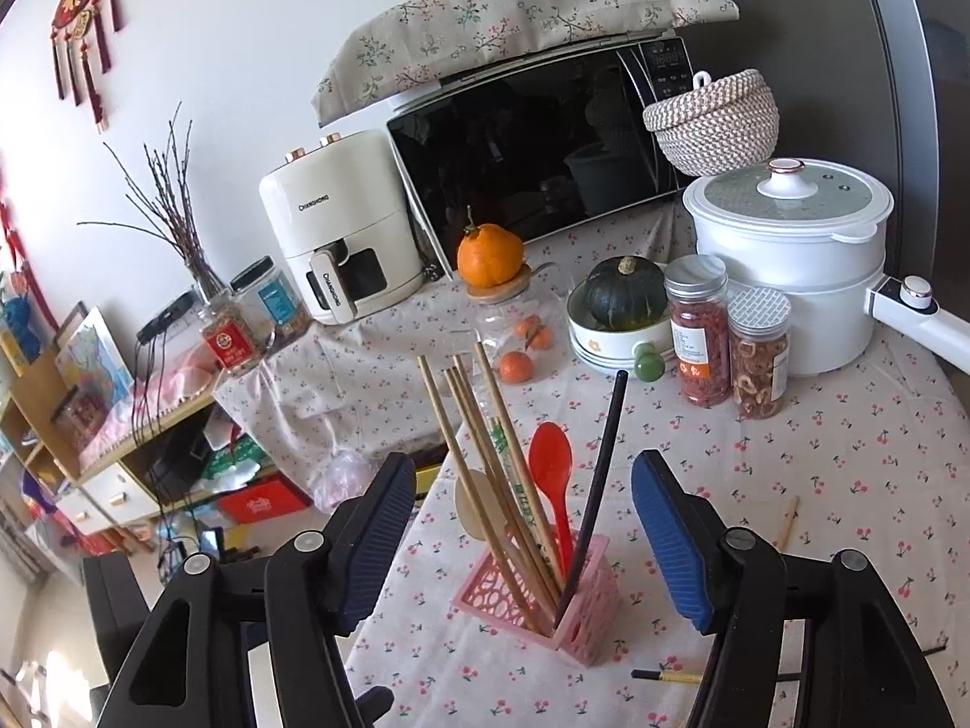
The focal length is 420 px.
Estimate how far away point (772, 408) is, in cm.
35.4
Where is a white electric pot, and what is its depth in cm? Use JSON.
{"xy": [793, 226], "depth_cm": 27.8}
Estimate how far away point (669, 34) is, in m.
0.455
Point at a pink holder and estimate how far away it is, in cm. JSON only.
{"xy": [588, 640], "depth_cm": 22.9}
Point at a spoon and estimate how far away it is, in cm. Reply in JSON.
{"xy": [550, 448], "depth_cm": 23.5}
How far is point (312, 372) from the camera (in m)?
0.649
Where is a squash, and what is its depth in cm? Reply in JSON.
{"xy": [490, 253], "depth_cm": 45.3}
